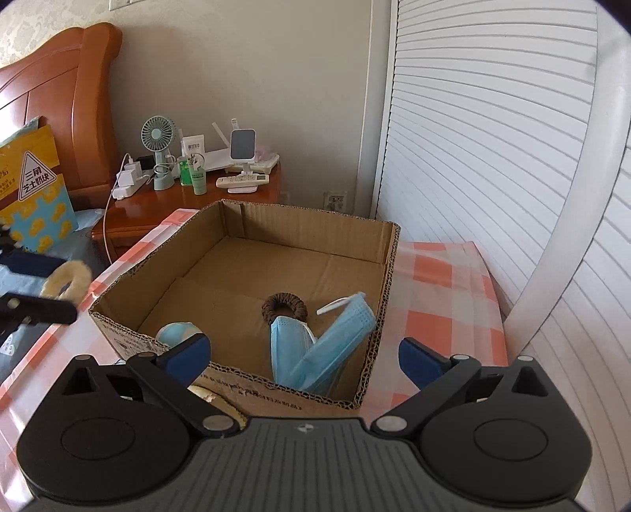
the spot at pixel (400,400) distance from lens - 9.6 inches
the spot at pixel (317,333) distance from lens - 11.3 inches
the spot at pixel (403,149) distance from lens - 28.9 inches
